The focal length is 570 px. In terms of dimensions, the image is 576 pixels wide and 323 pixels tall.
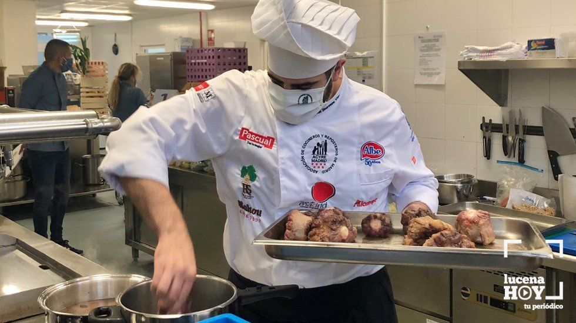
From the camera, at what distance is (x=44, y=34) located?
12961 millimetres

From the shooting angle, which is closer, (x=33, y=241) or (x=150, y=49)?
(x=33, y=241)

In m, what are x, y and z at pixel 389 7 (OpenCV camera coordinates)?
(0.66, -1.01, 3.75)

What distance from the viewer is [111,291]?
3.94ft

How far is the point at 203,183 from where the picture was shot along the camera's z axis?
3912 millimetres

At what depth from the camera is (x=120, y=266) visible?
4.66 metres

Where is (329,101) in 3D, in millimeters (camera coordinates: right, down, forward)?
(113, -162, 1553)

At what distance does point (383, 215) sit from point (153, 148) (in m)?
0.61

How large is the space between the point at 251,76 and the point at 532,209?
1785 mm

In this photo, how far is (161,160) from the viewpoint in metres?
1.33

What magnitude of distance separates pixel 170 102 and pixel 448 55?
2386 mm

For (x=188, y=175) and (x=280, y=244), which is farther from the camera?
(x=188, y=175)

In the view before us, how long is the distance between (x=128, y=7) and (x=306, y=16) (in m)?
7.21

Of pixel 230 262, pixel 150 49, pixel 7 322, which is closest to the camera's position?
pixel 7 322

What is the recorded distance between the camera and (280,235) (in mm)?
1399

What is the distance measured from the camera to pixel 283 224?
55.9 inches

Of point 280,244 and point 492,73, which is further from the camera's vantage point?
point 492,73

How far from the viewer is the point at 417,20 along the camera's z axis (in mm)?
3594

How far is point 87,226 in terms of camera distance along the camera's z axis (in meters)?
5.97

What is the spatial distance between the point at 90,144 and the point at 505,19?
5.17 m

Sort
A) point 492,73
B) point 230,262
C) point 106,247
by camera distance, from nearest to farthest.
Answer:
point 230,262
point 492,73
point 106,247

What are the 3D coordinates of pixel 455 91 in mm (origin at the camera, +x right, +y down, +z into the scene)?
(1000, -418, 3404)

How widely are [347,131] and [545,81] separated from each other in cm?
183
